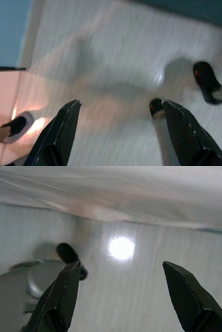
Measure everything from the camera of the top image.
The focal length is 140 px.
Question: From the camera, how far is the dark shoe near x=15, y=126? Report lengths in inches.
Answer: Its depth is about 26.6 inches.

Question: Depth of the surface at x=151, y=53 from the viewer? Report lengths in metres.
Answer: The depth is 0.618 metres.

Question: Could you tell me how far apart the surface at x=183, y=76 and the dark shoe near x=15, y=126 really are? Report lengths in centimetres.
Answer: I'd say 80.3 centimetres.

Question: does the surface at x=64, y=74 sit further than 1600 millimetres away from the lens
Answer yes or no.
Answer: no

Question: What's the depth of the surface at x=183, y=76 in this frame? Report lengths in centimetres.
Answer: It's 60.4 centimetres away.

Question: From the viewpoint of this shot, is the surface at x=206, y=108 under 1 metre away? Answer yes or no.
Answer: yes

